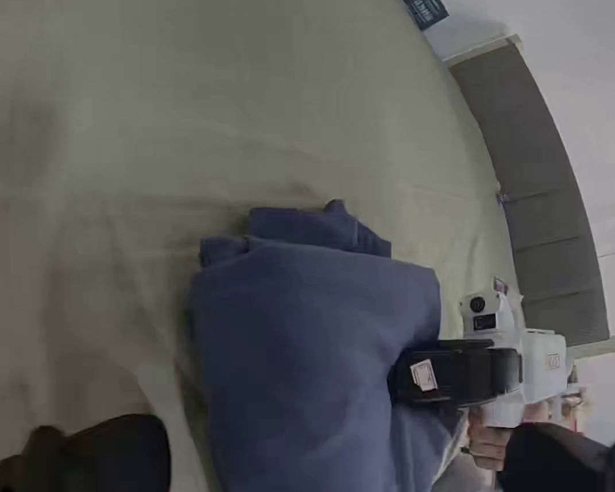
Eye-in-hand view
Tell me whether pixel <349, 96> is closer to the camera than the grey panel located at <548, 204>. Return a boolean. true
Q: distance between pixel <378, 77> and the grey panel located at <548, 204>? 78.5 cm
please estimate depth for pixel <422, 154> 43.0 cm
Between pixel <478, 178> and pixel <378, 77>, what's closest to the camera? pixel <378, 77>
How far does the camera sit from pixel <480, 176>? 76.0 cm
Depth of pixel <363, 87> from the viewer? 32.4 cm
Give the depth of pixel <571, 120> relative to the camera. 147.8 cm
